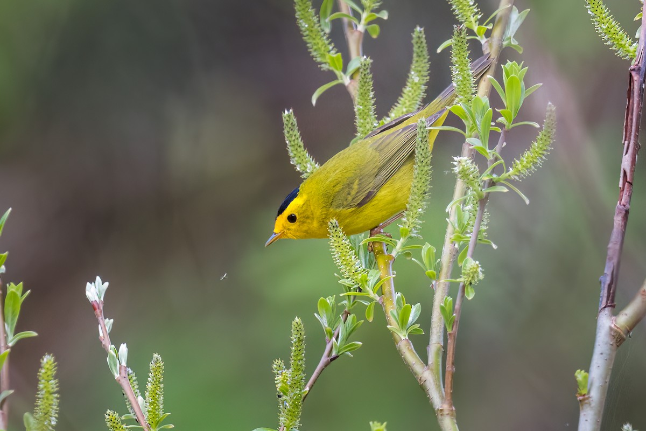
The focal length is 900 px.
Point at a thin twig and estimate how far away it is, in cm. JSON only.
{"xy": [461, 289], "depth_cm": 33.2}
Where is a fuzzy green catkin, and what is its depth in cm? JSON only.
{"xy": [419, 181], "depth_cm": 34.5}
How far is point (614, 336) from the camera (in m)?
0.30
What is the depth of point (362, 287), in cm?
35.4
